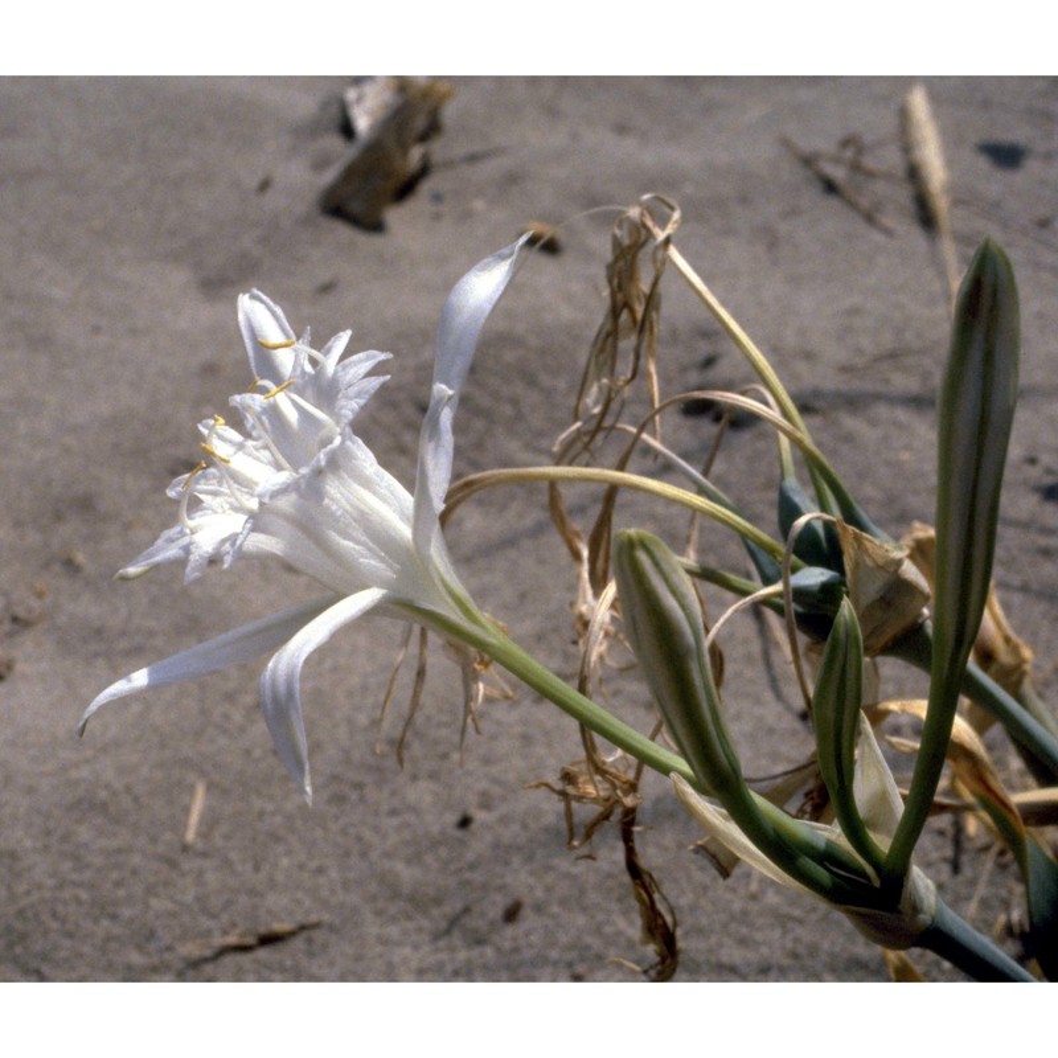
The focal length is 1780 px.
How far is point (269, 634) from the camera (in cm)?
38.3
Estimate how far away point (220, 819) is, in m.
0.592
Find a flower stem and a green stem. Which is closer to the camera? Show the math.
Flower stem: pixel (558, 693), depth ≈ 35.5 cm
Green stem: pixel (622, 483), depth ≈ 40.6 cm
Compare the depths: 35.5 < 40.6
Closer to the camera: flower stem
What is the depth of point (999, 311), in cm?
31.1
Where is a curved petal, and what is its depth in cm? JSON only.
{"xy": [451, 381], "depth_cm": 38.4}
